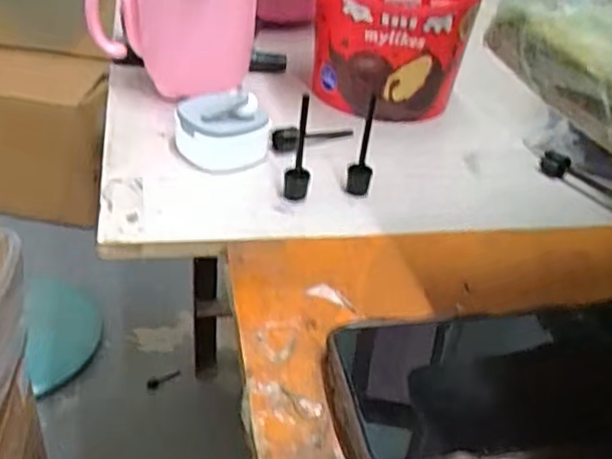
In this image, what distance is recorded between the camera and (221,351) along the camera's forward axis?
127.8 cm

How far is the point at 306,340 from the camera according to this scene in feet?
0.997

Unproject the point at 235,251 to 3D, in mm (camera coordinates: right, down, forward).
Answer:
(-37, 11, 355)

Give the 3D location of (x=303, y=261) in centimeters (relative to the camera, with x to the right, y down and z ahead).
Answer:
(-0.1, 1.6, 35.3)

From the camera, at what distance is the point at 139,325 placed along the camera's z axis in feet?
4.265

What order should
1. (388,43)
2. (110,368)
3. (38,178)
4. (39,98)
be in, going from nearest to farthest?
(388,43)
(110,368)
(39,98)
(38,178)

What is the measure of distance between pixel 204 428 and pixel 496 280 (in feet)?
2.911

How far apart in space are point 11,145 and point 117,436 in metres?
0.733

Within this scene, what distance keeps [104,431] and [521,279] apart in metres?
0.940

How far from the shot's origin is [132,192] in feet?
1.281

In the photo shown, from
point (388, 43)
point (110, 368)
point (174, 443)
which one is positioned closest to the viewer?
point (388, 43)

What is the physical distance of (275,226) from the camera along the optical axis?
38.2 cm

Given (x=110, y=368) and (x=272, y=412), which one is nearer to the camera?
(x=272, y=412)

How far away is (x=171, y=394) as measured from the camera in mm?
1189

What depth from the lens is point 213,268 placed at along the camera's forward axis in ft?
3.773

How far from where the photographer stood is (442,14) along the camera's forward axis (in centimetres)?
45.4

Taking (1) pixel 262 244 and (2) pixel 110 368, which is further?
(2) pixel 110 368

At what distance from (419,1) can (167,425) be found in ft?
2.947

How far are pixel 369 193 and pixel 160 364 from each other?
0.919m

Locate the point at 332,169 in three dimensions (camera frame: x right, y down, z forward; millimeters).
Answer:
(17, -38, 436)

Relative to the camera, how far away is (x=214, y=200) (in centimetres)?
39.3

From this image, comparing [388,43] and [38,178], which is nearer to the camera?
[388,43]

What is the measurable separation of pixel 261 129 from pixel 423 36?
0.130m
